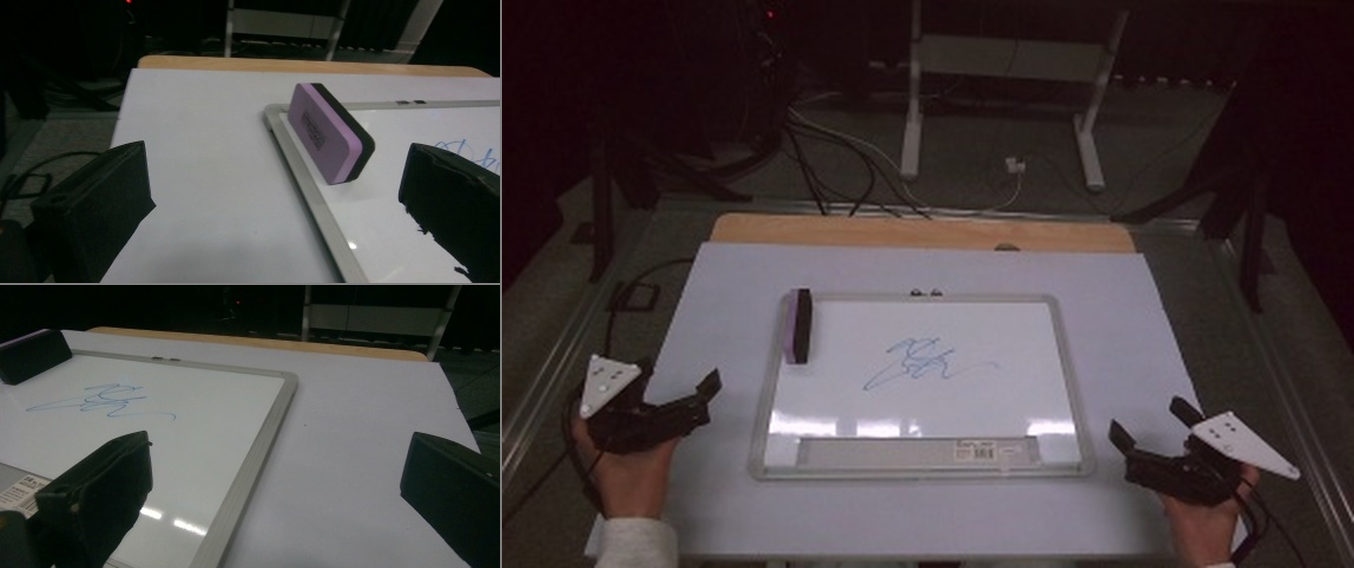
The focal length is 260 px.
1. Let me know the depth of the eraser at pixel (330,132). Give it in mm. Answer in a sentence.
The depth is 231 mm.
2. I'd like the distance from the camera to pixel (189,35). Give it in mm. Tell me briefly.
Around 1744 mm.
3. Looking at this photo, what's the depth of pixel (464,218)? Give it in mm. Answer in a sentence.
I'd estimate 68 mm.
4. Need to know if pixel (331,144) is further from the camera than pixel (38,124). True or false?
false
